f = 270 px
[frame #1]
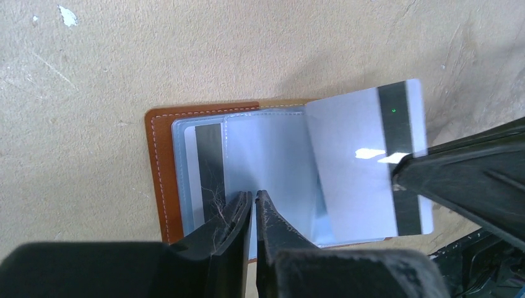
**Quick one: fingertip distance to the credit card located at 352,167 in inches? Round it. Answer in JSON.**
{"estimate_in": 2}

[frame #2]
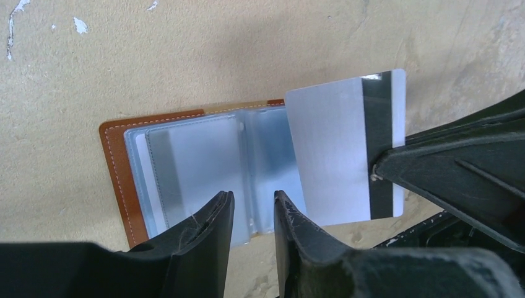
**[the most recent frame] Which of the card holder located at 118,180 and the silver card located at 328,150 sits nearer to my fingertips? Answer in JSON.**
{"estimate": "silver card"}

